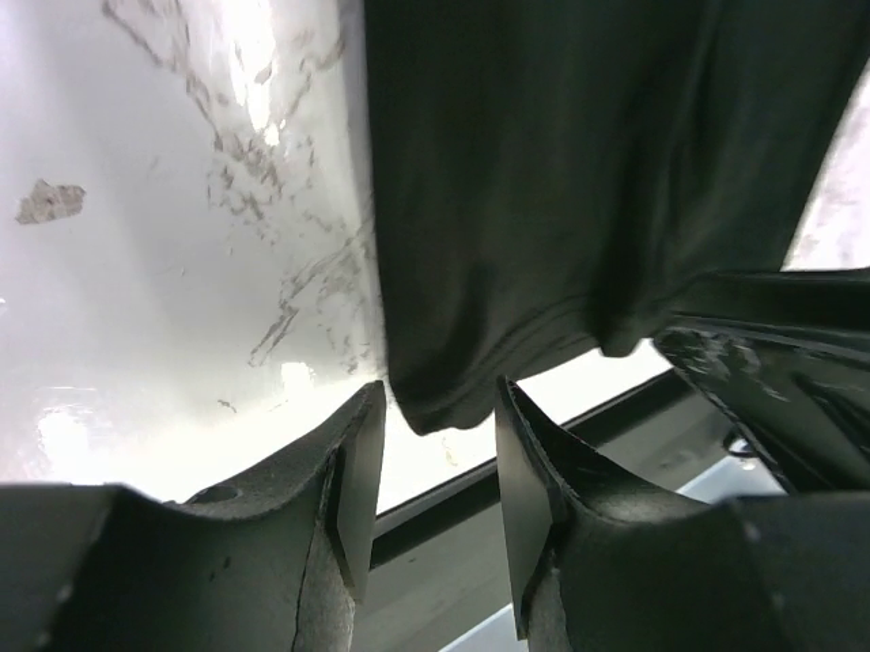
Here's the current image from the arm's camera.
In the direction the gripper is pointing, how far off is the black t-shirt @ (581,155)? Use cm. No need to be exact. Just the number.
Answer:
6
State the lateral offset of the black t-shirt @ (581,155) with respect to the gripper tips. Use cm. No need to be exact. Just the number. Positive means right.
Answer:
4
